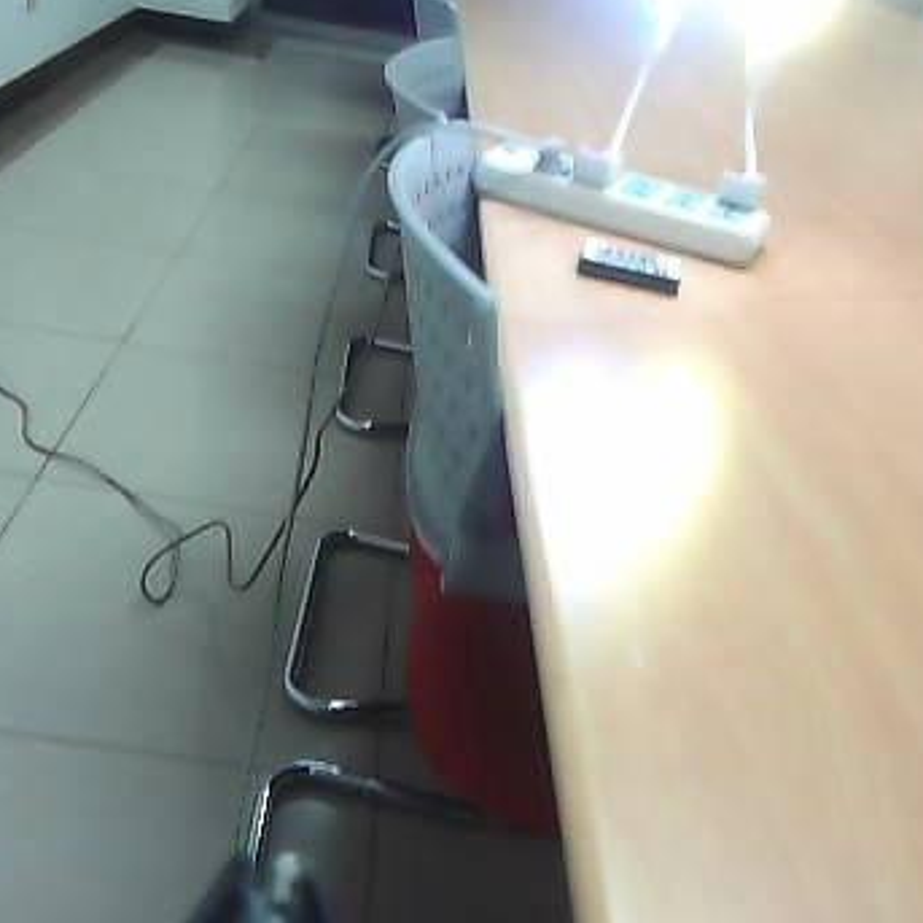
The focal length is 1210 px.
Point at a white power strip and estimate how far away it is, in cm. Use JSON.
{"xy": [666, 213], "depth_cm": 108.3}
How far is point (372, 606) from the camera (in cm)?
180.0
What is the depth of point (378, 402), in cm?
239.8
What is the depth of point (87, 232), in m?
3.080
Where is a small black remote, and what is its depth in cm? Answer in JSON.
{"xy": [617, 262], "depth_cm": 99.5}
